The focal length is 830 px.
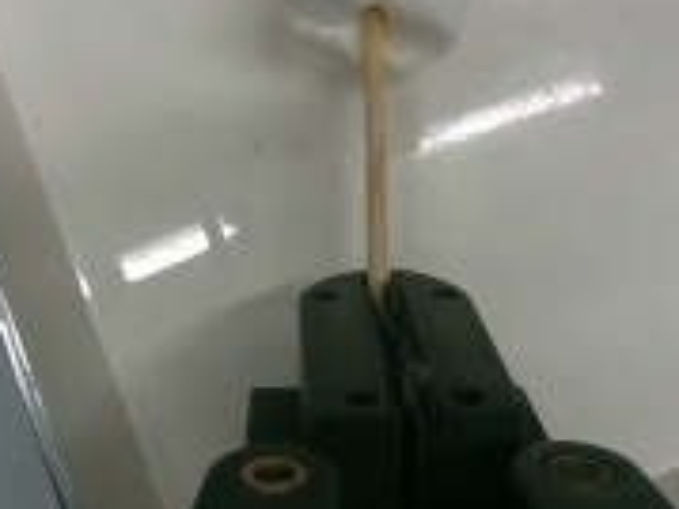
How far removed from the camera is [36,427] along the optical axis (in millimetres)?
110

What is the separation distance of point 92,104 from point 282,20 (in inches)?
1.28

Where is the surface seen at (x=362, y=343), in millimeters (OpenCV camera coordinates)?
(2, 9, 86)

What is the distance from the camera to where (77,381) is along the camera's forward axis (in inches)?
4.37

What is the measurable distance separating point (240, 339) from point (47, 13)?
6.1 cm

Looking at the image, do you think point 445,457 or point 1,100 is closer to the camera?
point 445,457

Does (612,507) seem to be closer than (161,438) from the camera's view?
Yes

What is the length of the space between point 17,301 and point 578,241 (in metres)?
0.082

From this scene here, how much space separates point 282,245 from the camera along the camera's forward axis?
0.394 feet

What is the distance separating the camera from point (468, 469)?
2.97 inches

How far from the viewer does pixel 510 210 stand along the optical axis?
0.125 meters

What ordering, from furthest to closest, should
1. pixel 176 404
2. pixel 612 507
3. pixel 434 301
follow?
pixel 176 404 > pixel 434 301 > pixel 612 507

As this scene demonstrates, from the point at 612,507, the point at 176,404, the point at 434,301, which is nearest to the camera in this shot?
the point at 612,507

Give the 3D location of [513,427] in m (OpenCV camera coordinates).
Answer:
(0.016, 0.016, 0.076)

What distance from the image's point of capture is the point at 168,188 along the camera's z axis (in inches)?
4.80

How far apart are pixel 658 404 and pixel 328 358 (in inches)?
2.26

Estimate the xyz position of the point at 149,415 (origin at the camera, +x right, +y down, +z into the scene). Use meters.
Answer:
(-0.026, 0.022, 0.110)

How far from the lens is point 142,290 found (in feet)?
0.381

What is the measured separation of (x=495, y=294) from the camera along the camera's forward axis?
12.0 cm

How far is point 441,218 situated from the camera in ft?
0.405

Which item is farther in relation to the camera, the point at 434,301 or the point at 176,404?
the point at 176,404

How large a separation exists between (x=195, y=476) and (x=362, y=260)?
39 mm

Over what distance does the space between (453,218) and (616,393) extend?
34 mm
